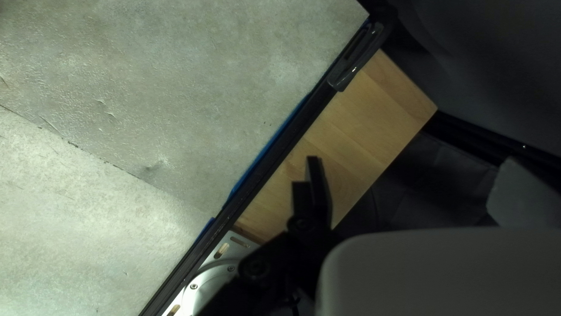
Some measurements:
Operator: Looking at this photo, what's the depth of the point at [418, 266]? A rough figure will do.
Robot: The camera sees the point at [418, 266] at a depth of 72 millimetres.
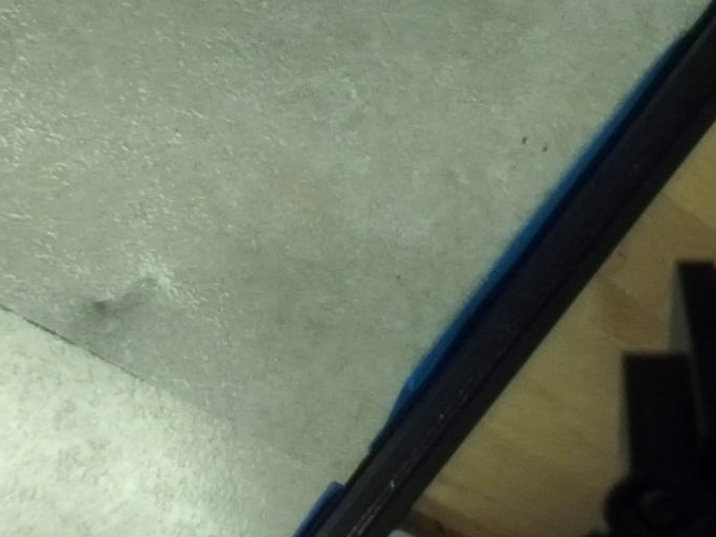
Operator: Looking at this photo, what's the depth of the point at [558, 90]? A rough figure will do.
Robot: The camera sees the point at [558, 90] at a depth of 358 millimetres.
